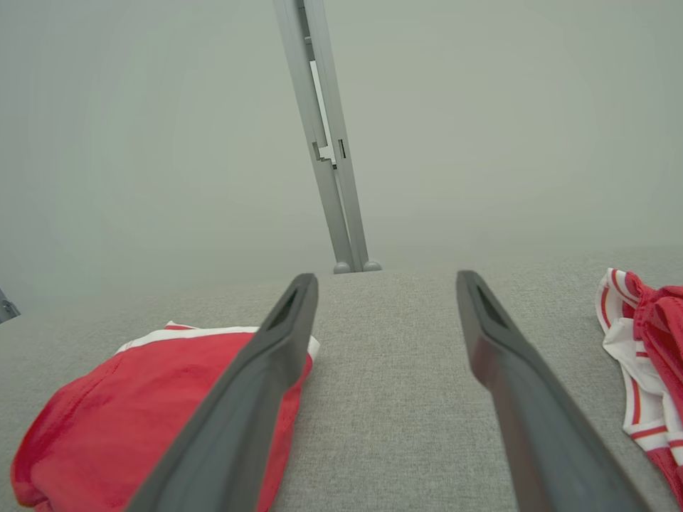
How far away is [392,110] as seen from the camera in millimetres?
630

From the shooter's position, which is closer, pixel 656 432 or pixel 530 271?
pixel 656 432

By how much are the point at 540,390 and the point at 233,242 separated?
81.7 cm

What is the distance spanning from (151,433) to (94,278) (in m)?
0.91

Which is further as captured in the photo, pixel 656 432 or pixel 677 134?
pixel 677 134

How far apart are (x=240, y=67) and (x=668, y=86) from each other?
2.453 ft

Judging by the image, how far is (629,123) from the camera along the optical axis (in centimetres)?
55.5

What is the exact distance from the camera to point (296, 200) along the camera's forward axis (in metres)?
0.75

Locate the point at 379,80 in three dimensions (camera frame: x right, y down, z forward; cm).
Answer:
(6.8, -31.2, 61.2)

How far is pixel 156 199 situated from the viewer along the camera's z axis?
32.17 inches

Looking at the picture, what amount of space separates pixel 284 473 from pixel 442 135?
0.58 m

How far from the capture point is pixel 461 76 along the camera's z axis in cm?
58.2

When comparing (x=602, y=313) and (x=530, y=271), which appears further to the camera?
(x=530, y=271)

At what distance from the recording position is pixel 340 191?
72.0cm

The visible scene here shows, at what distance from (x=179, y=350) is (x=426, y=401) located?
19.0 cm

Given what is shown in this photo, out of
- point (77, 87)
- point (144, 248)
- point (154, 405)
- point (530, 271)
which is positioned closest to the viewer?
point (154, 405)

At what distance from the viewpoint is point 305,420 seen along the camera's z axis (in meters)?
0.26

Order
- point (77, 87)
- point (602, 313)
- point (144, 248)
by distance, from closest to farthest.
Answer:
point (602, 313)
point (77, 87)
point (144, 248)

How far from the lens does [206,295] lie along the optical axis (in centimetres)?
49.6

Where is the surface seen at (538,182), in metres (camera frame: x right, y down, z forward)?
(0.372, -0.140, 0.629)

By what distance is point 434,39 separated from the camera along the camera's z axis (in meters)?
0.57

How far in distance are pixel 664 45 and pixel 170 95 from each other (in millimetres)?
878

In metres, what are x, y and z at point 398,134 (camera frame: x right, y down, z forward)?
(0.106, -0.227, 0.645)
